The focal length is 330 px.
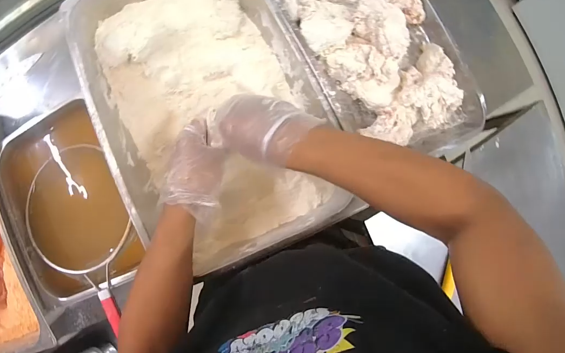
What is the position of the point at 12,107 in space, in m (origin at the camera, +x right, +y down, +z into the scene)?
(-0.573, -0.158, 0.527)

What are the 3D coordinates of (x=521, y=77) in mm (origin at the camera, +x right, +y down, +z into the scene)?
(709, -290, 753)

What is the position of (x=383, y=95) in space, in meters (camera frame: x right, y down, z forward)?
(0.159, -0.124, 0.487)

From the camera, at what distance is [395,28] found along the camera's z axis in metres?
0.46

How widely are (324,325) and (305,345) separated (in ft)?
0.07

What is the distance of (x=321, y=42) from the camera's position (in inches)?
18.09

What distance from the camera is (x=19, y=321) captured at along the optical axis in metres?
0.46

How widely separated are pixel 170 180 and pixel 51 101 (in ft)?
1.27

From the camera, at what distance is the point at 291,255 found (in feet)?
1.31

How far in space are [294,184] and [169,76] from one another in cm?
28.8

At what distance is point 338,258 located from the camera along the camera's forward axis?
1.243 ft

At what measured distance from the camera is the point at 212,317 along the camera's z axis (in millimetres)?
360

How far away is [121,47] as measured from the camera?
0.49m

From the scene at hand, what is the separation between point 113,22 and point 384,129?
0.50 metres

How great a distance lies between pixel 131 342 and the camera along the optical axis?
1.025 feet

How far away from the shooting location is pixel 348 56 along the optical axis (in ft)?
1.51
